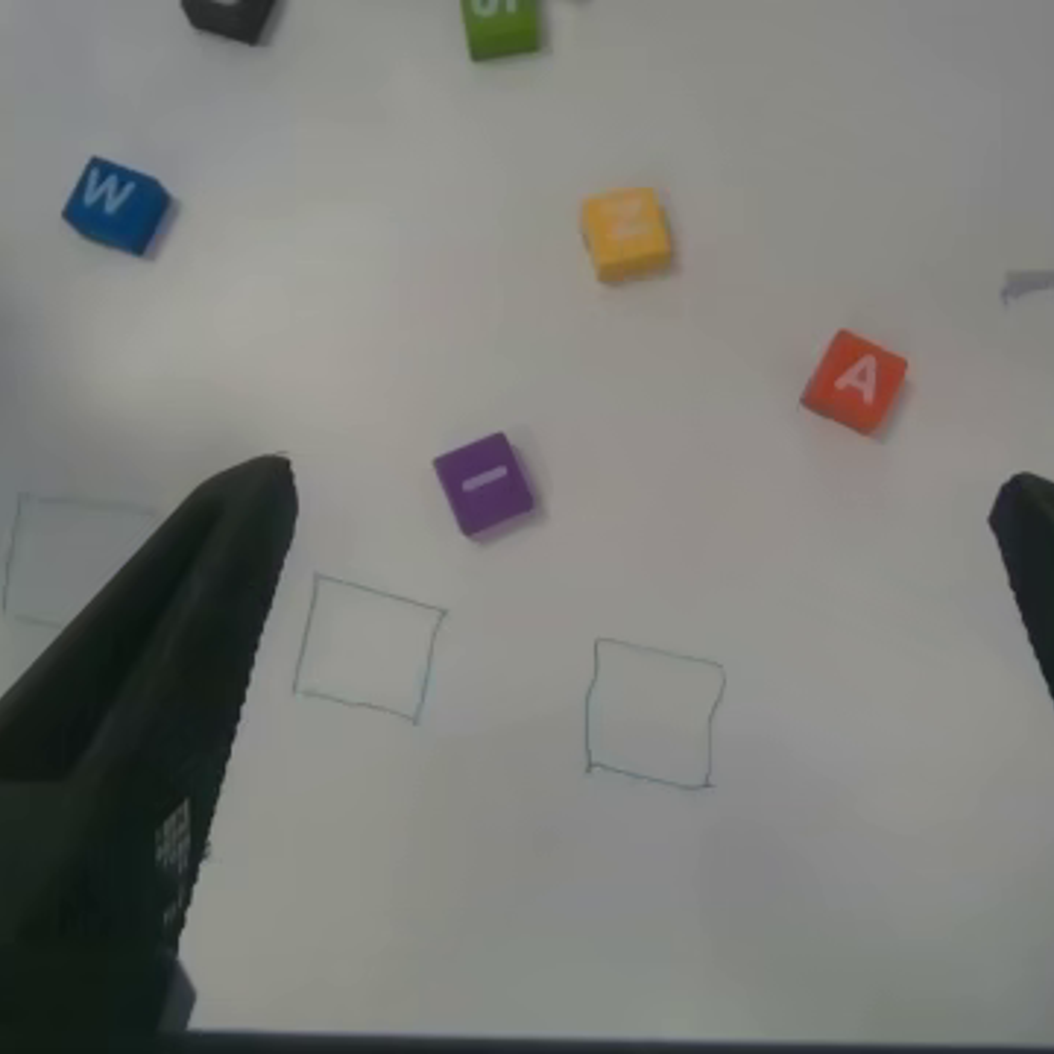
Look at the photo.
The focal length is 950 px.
Question: Work out the camera-relative left/right, up/down and forward/back move that takes the yellow block located at (625,223) to the spot where the purple block located at (481,478) is. In cm, please. Positive means right and down and forward. Format: JSON
Answer: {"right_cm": -5.5, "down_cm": 10.2, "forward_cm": -1.7}

Question: Would the gripper, opening to 7 cm, be too small for the yellow block located at (625,223)? Format: JSON
Answer: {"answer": false}

